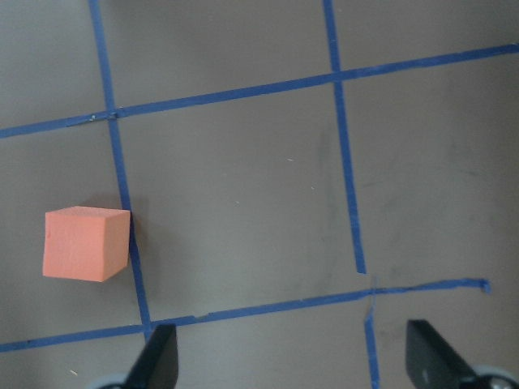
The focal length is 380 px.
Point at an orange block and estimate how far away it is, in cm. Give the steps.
Pixel: (87, 238)
Opposite edges: (46, 241), (128, 245)
Size in pixels = sqrt((128 - 46)^2 + (245 - 241)^2) = 82 px
Actual size ≈ 7.8 cm
Depth = focal length * actual size / size in pixels = 380 * 7.8 / 82 = 36.1 cm
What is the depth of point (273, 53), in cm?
39.0
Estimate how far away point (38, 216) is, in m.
0.412
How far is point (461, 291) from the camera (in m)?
0.406
